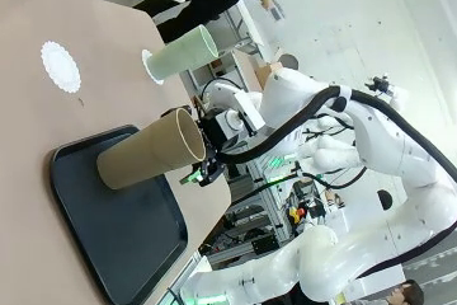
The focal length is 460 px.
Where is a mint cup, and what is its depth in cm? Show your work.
Location: (183, 52)
Opposite edges: (148, 70), (212, 40)
Apparent span = √((212 − 148)² + (70 − 40)²) = 71 px
Physical span ≈ 17.2 cm
Depth = focal length × physical span / apparent span = 460 × 17.2 / 71 = 111.4 cm
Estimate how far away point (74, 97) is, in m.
0.737
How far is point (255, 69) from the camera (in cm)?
278.7
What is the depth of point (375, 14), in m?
4.253
